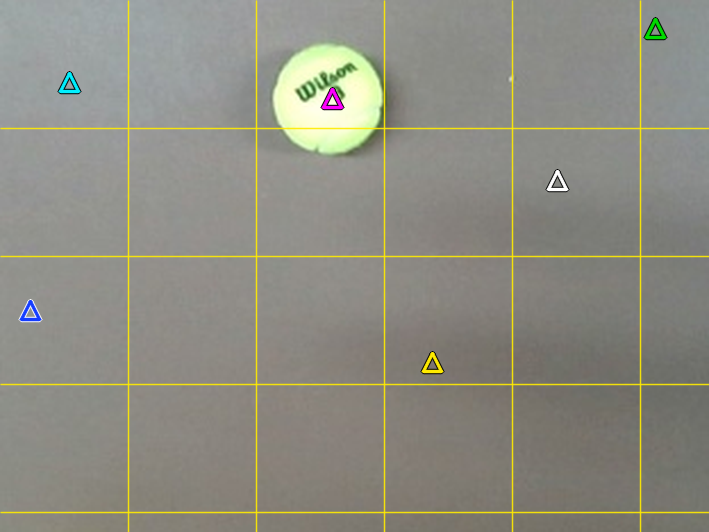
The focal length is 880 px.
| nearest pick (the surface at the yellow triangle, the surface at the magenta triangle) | surface at the magenta triangle |
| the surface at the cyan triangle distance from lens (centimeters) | 59.0 |
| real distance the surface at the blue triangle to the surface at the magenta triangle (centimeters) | 27.0 |
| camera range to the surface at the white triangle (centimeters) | 60.6 |
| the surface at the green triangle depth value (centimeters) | 59.0 |
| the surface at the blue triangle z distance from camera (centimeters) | 61.8 |
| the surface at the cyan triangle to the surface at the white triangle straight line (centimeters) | 33.9 |
